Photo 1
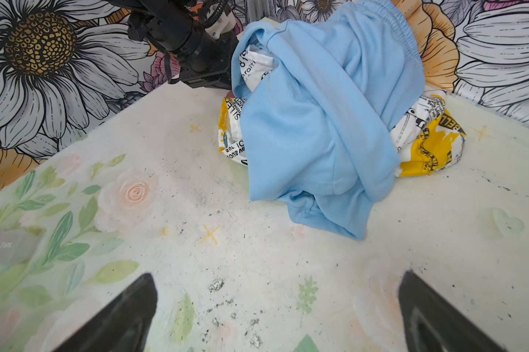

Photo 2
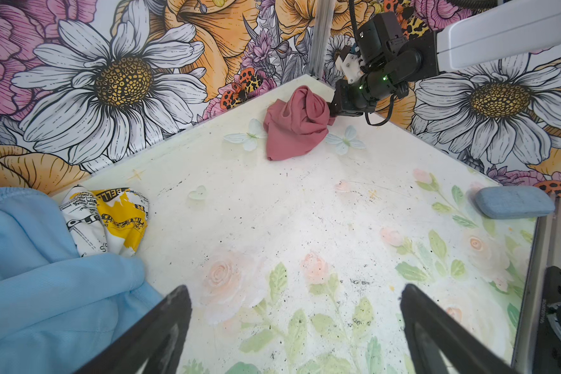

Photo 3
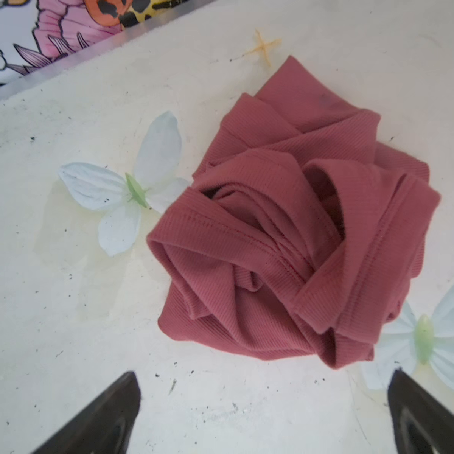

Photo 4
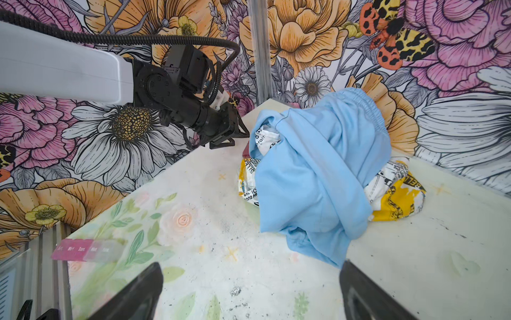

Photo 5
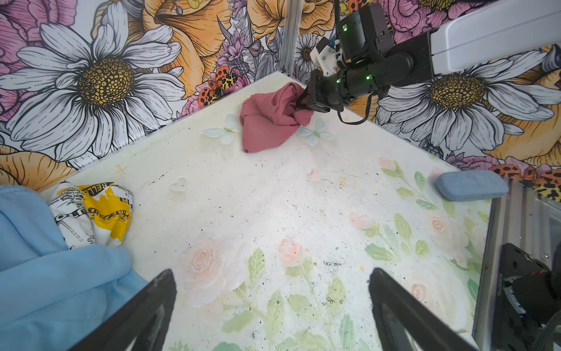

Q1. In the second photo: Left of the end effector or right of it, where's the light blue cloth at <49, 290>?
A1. left

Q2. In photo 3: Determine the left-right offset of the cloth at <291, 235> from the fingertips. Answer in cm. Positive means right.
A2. 1.6

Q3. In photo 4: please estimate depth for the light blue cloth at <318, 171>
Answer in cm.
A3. 27.8

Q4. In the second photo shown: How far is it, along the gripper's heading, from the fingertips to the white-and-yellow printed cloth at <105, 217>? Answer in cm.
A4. 19.7

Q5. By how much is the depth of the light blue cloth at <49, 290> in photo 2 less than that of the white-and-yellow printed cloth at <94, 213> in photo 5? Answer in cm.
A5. 8.4

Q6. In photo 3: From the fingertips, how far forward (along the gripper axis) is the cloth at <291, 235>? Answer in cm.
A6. 5.5

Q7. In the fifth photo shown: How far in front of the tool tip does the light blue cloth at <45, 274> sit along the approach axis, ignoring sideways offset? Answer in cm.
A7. 9.0

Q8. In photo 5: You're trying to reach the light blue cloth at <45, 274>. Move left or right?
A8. left

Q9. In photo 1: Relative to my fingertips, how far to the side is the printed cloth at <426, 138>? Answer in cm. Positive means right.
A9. 19.5

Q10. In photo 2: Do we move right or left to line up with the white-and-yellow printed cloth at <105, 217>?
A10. left

